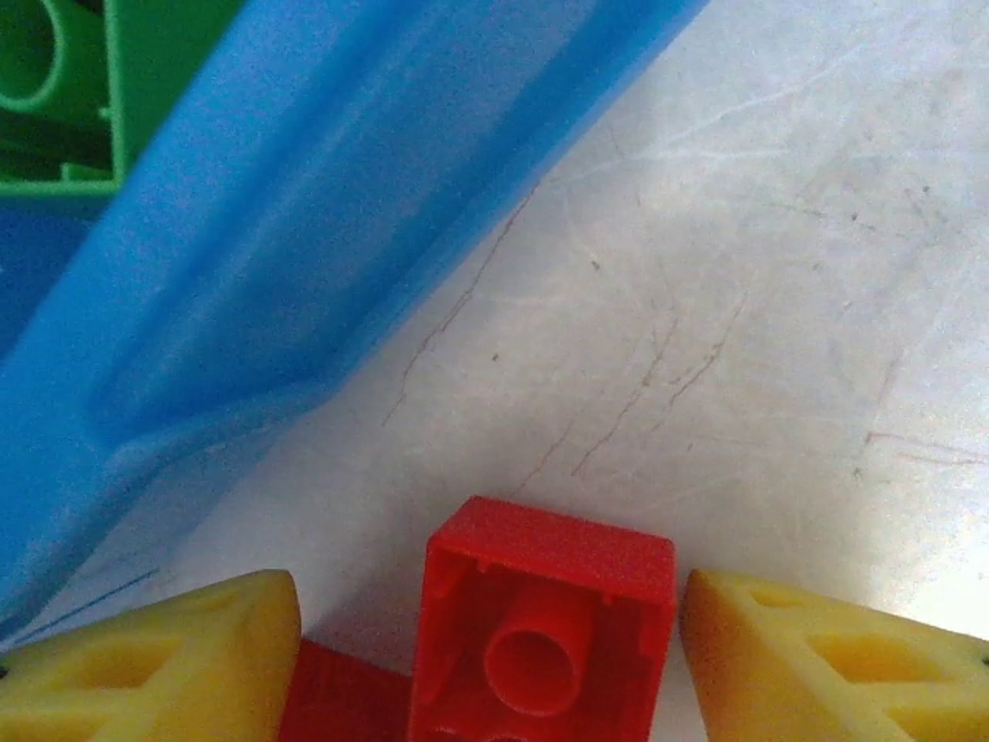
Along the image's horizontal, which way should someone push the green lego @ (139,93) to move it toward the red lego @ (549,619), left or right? Right.
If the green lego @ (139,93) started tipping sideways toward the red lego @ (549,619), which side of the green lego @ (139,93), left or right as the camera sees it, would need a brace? Right.
